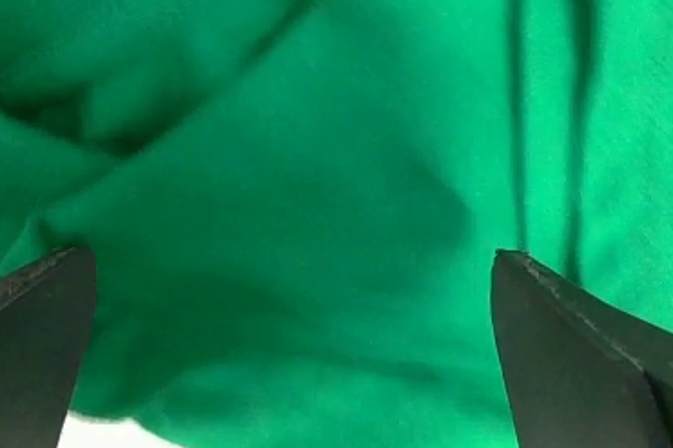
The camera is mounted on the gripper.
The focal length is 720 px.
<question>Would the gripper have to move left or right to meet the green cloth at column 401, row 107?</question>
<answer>Right.</answer>
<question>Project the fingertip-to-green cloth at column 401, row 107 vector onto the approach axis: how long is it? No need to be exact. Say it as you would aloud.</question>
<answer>One inch.</answer>
